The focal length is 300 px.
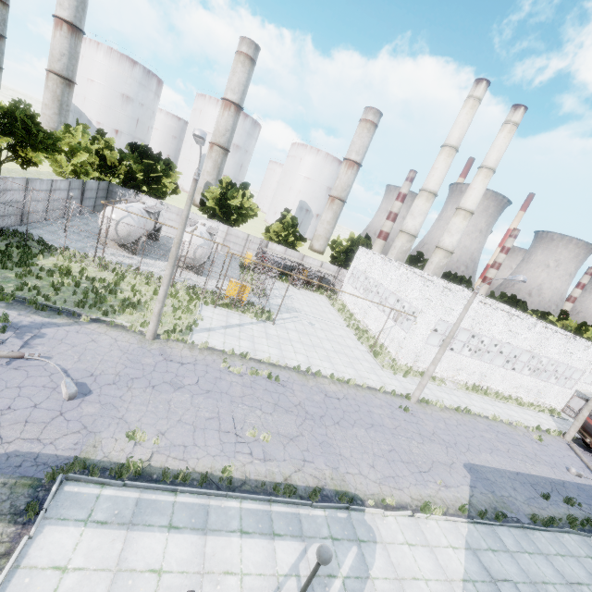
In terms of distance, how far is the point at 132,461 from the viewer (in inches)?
353

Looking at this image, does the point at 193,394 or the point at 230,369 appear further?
the point at 230,369

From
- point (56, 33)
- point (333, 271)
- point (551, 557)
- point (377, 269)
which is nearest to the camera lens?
point (551, 557)

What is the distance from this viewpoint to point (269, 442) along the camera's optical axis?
40.0 feet

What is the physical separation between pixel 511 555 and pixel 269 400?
449 inches

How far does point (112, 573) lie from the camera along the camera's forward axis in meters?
6.73

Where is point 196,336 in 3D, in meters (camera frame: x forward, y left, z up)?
(17.84, 5.99, -2.43)

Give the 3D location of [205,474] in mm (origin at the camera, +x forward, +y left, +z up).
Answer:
(9609, 2928, -5811)

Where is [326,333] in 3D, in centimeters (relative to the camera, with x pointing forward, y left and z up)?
(2705, -275, -342)

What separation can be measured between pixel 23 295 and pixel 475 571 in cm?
2281

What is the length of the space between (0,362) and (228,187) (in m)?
36.8

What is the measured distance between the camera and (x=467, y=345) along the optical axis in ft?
117

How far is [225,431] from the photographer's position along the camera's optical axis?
38.7 ft

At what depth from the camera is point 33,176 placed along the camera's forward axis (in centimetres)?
4091

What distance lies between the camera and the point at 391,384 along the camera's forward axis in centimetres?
2219

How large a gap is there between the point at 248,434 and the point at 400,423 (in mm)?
9927

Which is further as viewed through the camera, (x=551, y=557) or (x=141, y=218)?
(x=141, y=218)

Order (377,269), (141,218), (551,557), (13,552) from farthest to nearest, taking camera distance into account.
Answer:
(377,269) → (141,218) → (551,557) → (13,552)

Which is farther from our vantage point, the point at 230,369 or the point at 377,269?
the point at 377,269

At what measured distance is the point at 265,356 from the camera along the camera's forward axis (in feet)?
61.2

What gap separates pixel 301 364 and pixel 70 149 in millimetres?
33443

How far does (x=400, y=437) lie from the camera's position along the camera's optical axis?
16.1m

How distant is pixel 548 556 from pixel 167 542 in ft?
49.8
